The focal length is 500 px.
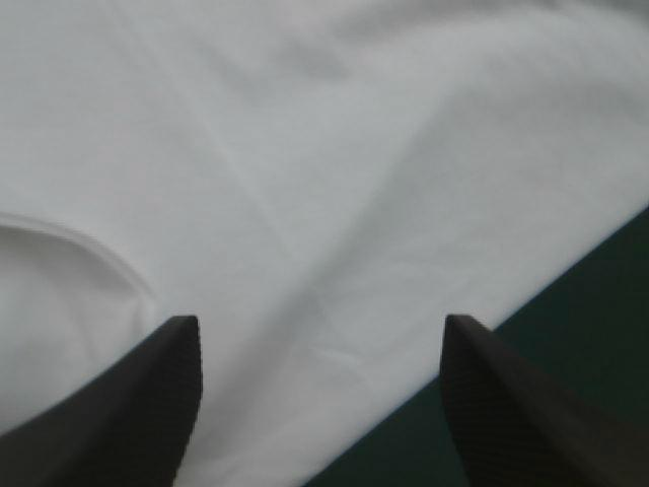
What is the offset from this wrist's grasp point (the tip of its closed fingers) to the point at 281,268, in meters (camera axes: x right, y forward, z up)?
(-0.018, 0.090, 0.011)

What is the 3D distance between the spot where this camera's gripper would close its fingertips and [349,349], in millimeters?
102

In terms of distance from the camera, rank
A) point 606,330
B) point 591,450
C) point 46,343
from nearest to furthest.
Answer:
point 591,450, point 46,343, point 606,330

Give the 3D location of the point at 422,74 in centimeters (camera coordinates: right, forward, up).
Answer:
(4.8, 23.8, 6.8)

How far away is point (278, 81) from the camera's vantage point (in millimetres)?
211

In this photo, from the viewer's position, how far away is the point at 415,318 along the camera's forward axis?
0.229 m

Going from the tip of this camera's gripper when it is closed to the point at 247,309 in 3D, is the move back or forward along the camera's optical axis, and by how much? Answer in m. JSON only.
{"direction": "forward", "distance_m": 0.084}

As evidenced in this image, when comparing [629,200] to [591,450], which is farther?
[629,200]

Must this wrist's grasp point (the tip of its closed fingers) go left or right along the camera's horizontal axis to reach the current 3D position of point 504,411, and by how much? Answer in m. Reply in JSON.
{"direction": "right", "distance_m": 0.029}

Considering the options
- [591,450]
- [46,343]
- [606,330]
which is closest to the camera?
[591,450]

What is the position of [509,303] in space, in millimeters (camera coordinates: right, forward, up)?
(92, 247, -42)

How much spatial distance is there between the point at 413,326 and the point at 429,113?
0.100 meters

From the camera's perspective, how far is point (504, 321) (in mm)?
245

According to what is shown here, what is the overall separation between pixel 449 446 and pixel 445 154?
135 millimetres

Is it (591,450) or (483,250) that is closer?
(591,450)

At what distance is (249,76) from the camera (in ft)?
0.680

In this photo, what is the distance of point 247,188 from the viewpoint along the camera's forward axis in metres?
0.207

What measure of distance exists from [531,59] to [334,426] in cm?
20.6

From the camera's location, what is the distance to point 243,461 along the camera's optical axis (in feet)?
0.656

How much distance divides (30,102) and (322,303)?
0.135m

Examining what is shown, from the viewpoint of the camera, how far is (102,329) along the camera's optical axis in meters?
0.186

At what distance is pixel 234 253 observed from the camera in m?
0.204

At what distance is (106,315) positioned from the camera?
0.187 meters

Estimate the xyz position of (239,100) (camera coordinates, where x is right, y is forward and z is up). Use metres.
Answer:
(-0.033, 0.206, 0.048)

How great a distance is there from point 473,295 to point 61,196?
18.2 centimetres

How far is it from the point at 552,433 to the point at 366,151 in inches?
6.53
